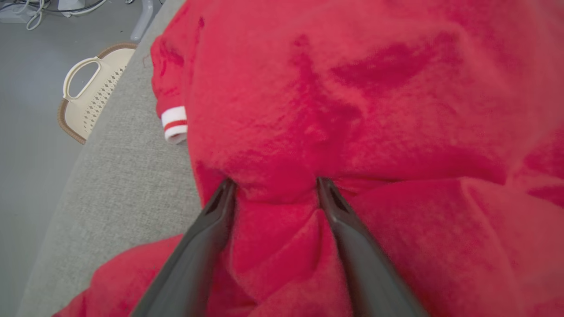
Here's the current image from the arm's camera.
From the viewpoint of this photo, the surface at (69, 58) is 0.775 meters away.
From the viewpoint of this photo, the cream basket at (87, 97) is 0.500 meters away.
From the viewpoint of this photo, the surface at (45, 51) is 0.801 meters away.
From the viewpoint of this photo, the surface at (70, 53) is 0.783 meters away.
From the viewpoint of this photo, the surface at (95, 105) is 0.512 meters away.
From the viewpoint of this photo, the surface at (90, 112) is 0.506 meters away.
